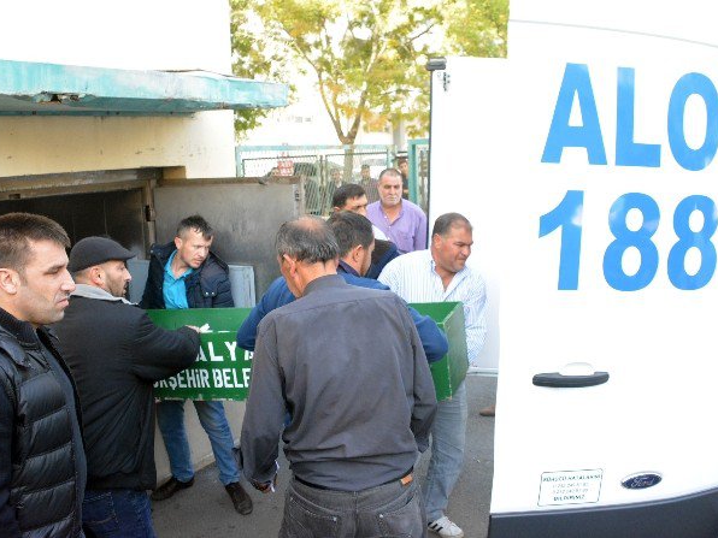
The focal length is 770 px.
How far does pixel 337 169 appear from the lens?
1197 cm

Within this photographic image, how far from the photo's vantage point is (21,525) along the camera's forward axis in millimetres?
2219

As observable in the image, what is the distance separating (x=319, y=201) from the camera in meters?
11.5

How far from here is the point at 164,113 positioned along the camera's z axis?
15.4ft

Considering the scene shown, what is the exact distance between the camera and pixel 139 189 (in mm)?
4921

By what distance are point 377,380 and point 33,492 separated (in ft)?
3.52

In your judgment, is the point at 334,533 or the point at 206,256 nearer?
the point at 334,533

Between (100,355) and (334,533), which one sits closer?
(334,533)

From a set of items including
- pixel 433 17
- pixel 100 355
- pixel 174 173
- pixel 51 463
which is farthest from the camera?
pixel 433 17

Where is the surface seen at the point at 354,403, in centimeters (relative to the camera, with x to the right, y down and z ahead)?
(-1, 43, 243)

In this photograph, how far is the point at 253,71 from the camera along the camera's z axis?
17407 mm

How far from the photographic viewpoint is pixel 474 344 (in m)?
4.16

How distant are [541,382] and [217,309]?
1.94m

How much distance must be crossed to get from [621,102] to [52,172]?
9.58ft

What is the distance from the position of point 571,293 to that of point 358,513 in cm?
98

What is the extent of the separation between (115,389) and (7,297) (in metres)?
0.84

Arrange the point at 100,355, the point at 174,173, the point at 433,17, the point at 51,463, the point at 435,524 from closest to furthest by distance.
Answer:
the point at 51,463
the point at 100,355
the point at 435,524
the point at 174,173
the point at 433,17

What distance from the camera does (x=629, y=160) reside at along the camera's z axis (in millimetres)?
2306

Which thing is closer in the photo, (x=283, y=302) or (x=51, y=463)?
(x=51, y=463)

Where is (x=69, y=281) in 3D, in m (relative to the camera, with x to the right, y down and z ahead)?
(-0.92, 0.04, 2.44)

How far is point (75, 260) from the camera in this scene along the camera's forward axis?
3.17 meters

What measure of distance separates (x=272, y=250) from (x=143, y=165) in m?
0.93

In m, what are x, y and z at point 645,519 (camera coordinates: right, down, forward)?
(0.94, 0.83, 2.55)
